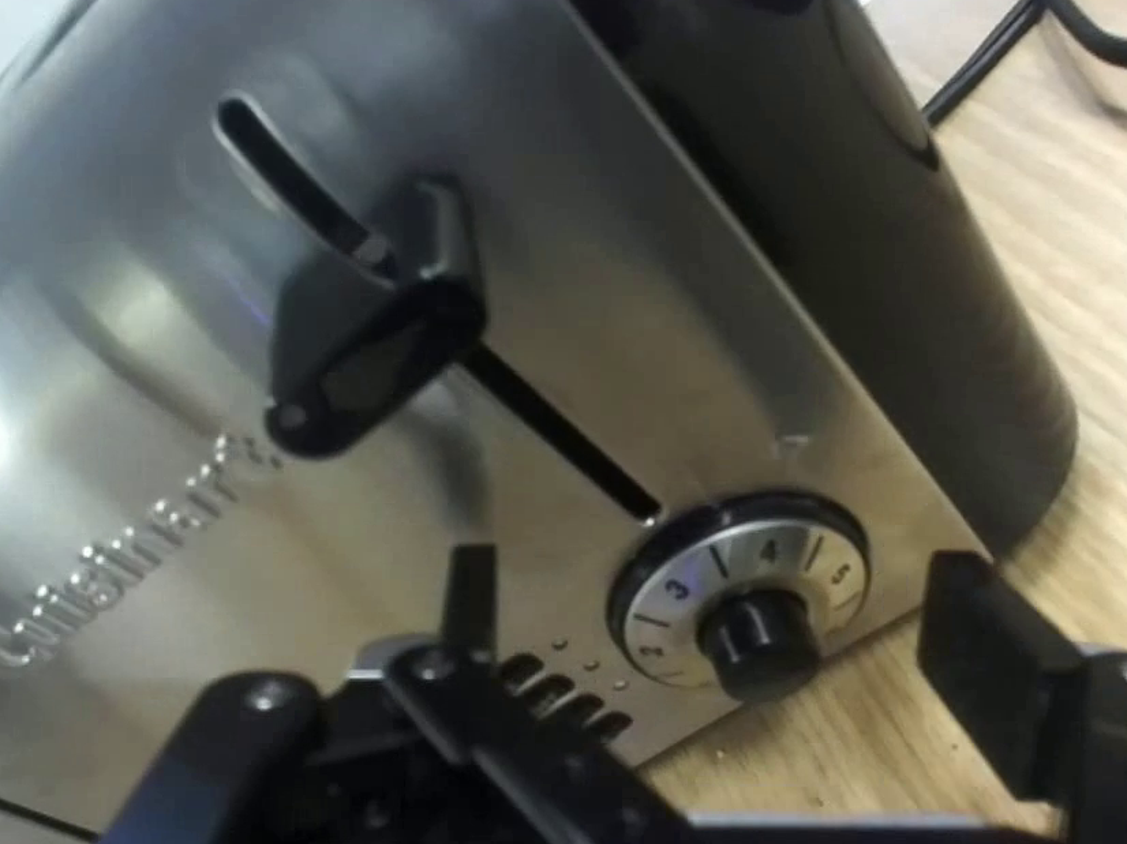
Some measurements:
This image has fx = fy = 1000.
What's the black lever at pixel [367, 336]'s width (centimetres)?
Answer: 2.9 centimetres
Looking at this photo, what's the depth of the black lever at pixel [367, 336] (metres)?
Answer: 0.110 metres
